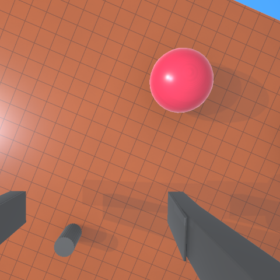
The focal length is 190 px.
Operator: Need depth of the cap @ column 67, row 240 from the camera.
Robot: I'd say 15.1 centimeters.
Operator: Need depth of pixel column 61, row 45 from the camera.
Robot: I'd say 16.8 centimeters.
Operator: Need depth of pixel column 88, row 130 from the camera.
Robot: I'd say 17.2 centimeters.
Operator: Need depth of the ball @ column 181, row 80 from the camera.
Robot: I'd say 12.7 centimeters.
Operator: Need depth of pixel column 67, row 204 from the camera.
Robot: I'd say 17.3 centimeters.
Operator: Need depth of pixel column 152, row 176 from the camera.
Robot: I'd say 17.6 centimeters.
